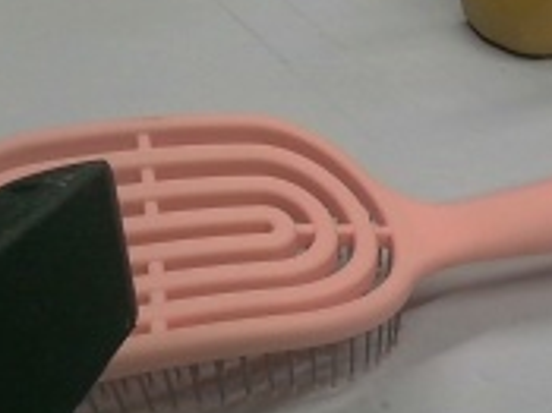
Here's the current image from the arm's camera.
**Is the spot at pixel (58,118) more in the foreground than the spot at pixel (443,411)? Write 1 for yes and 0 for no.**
0

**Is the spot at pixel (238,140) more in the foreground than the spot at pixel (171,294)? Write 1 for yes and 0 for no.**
0

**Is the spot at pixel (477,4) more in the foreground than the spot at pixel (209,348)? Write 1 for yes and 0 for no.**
0

